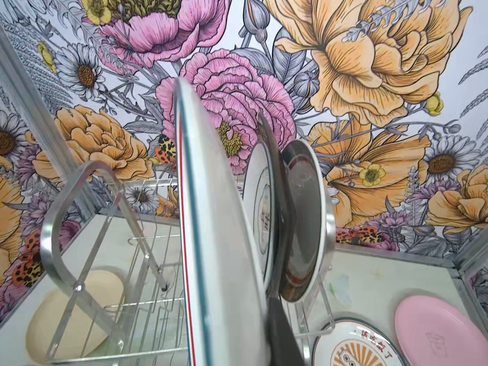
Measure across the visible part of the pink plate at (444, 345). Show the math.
Physical size: about 18.5 cm
Opposite edges: (397, 335), (483, 335)
Size in the image = 483 - 397 = 86 px
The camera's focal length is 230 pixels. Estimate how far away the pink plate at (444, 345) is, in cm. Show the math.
Depth = focal length * physical size / size in the image = 230 * 18.5 / 86 = 49.5 cm
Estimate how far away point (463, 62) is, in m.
0.412
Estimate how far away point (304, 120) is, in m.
0.524
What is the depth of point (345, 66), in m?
0.447
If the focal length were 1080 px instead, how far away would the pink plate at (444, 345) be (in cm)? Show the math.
Depth = focal length * physical size / size in the image = 1080 * 18.5 / 86 = 232.3 cm
